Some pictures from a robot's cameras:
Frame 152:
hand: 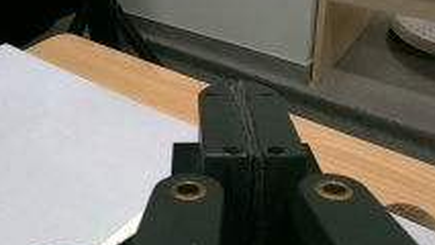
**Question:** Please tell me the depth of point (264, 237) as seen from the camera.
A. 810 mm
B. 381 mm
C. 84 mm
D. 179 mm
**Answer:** C.

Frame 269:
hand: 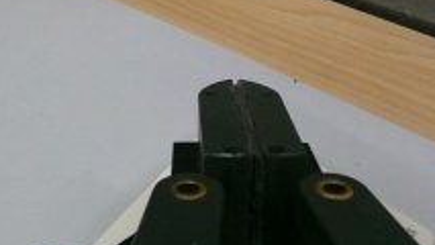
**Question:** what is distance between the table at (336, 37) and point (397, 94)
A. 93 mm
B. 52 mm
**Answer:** B.

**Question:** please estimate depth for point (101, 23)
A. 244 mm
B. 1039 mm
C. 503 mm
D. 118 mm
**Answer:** A.

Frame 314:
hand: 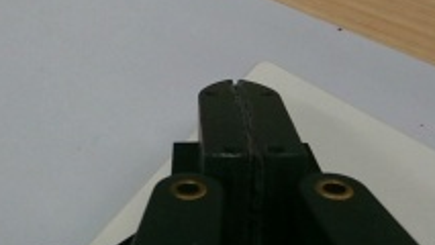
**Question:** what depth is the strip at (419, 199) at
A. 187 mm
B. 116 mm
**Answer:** B.

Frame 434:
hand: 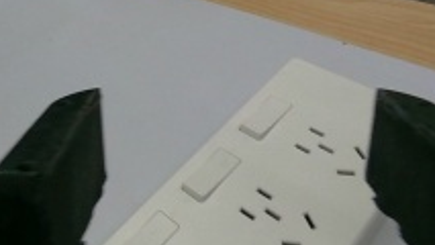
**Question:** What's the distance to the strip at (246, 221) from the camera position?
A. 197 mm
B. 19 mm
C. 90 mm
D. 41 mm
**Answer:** A.

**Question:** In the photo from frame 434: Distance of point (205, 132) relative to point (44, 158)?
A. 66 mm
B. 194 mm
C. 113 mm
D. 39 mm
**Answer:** B.

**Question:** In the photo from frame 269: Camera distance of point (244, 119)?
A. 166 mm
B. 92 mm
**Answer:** B.

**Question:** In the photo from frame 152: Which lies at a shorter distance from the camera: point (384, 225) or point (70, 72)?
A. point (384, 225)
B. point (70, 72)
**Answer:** A.

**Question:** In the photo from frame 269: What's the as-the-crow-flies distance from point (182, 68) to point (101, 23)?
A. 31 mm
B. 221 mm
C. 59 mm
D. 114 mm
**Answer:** C.

